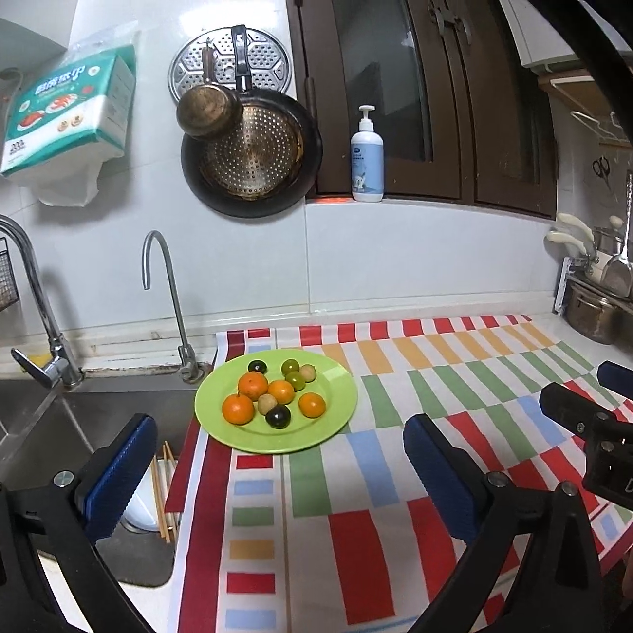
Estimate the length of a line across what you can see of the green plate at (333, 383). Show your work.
Actual size ≈ 21.5 cm
Edges: (194, 405), (357, 398)
Size in pixels = √((357 - 194)² + (405 - 398)²) = 163 px
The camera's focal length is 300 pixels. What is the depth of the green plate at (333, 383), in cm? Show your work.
Depth = focal length · actual size / size in pixels = 300 · 21.5 / 163 = 39.6 cm
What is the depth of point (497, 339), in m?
0.500
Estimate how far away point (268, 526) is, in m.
0.237
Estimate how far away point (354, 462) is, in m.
0.300
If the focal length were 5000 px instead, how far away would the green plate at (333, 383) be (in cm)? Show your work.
Depth = focal length · actual size / size in pixels = 5000 · 21.5 / 163 = 659.5 cm
